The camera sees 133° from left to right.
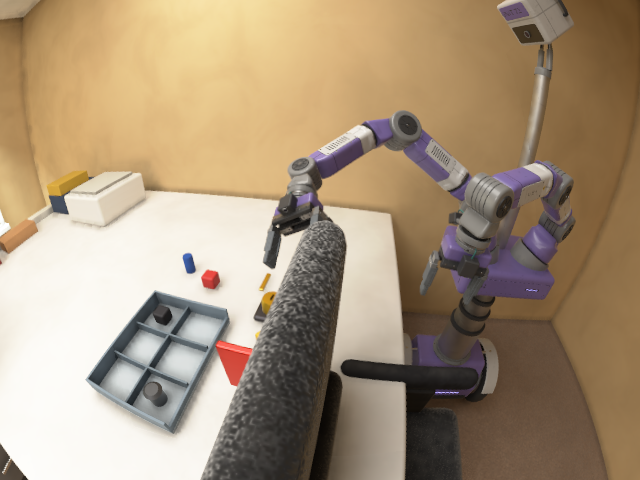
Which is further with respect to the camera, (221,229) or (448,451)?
(221,229)

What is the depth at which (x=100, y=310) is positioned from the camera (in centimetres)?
72.5

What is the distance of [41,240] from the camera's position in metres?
1.039

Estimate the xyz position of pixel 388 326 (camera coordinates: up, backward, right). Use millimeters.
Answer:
(-261, -786, 207)

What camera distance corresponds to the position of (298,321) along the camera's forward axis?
0.236 meters

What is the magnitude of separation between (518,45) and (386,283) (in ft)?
4.424

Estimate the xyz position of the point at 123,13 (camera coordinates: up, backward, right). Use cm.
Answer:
(145.7, -101.1, -126.4)

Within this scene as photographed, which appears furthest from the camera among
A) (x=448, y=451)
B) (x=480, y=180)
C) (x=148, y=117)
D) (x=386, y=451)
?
(x=148, y=117)

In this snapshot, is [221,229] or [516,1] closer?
[516,1]

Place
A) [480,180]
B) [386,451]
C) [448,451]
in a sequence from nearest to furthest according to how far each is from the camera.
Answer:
[480,180] < [386,451] < [448,451]

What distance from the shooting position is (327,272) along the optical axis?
1.002ft

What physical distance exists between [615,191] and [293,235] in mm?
2131

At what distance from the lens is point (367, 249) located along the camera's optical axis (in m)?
1.143

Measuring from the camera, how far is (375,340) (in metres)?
0.740

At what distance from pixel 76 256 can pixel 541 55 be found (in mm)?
2007

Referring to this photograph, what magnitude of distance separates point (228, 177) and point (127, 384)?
125.3 centimetres

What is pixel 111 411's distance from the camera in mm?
452

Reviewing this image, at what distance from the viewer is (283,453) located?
0.140 meters

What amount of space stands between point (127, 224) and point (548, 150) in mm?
2341

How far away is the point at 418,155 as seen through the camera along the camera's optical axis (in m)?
0.686

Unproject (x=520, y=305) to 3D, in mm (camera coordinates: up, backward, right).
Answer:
(-492, -1650, 1507)

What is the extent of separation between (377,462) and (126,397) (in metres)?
0.611

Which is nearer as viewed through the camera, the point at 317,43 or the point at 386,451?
the point at 386,451
